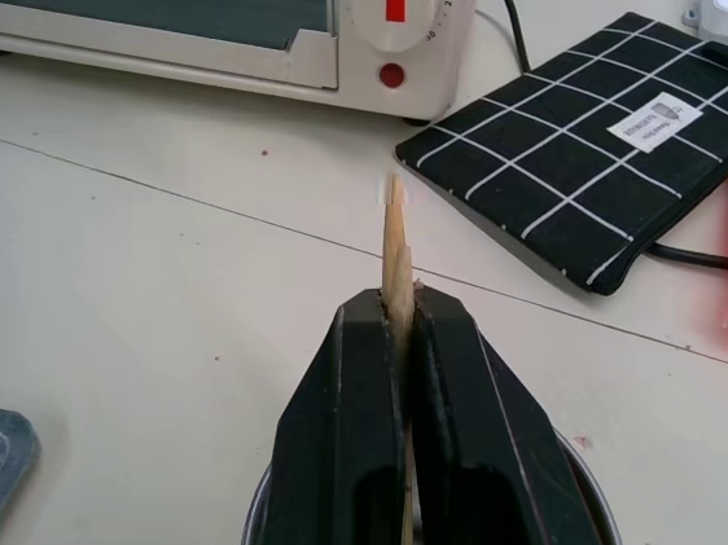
farther object (pixel 622,122 | pixel 694,320) ... Pixel 622,122
the skewer seen at 397,254 z distance from camera ... 8.9 centimetres
pixel 430,302 camera depth ... 8.5 centimetres
